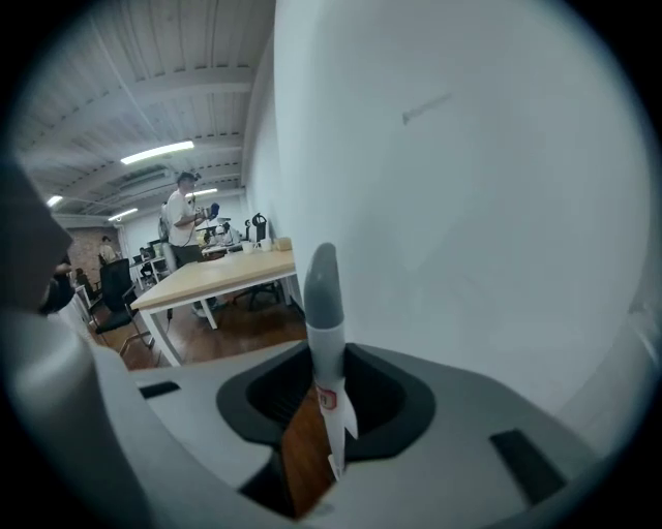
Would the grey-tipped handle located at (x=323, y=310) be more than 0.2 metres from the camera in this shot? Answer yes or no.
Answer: no
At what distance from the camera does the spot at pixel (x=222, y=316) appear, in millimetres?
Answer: 1714 millimetres
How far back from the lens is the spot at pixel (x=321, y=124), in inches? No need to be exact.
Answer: 7 inches
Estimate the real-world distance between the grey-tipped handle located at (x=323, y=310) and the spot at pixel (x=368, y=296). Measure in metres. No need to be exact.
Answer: 0.13 metres
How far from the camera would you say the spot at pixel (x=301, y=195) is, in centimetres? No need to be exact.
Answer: 30 centimetres
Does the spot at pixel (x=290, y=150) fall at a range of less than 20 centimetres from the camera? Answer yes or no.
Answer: no
